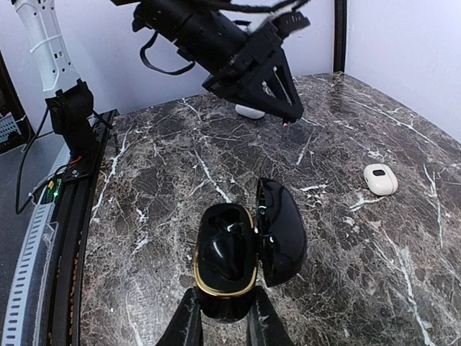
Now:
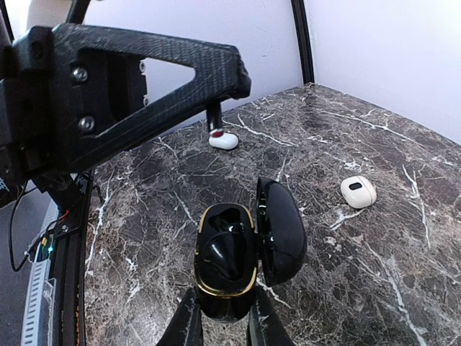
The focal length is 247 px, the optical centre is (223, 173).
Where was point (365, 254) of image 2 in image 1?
[381, 240]
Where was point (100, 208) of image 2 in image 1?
[114, 158]
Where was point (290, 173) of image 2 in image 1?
[314, 150]
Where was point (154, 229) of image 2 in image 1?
[170, 184]
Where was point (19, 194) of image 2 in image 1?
[32, 138]
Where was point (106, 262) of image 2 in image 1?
[115, 211]
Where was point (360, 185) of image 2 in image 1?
[383, 173]
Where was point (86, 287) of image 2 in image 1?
[90, 234]
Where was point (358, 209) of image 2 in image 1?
[378, 196]
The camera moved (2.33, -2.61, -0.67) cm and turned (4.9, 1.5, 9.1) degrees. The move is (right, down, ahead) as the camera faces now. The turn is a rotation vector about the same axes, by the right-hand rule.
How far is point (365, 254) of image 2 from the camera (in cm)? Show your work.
Same point in image 1: (381, 240)
Lens distortion: too large to triangulate
Depth by eye ≈ 24.5 cm
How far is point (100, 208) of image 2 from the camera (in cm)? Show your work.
Same point in image 1: (114, 158)
Lens distortion: too large to triangulate
Depth by eye ≈ 44.1 cm
